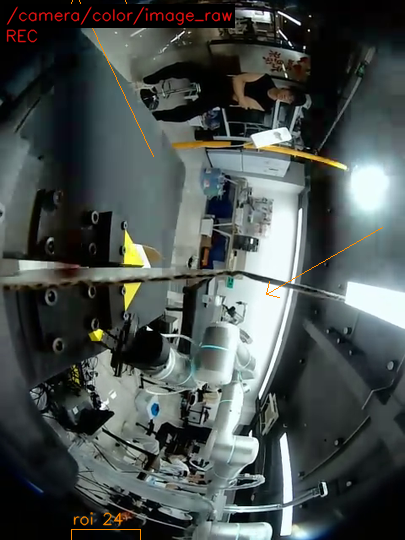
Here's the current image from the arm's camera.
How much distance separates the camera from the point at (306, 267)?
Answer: It's 4.26 meters away.
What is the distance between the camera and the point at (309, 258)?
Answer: It's roughly 4.22 meters from the lens.
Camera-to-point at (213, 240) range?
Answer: The camera is 4.51 meters from the point at (213, 240).
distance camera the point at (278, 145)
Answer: It's about 2.79 meters away.
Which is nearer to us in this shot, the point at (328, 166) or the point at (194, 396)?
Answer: Pretty sure it's the point at (194, 396).
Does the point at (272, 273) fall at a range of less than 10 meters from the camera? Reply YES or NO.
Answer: YES
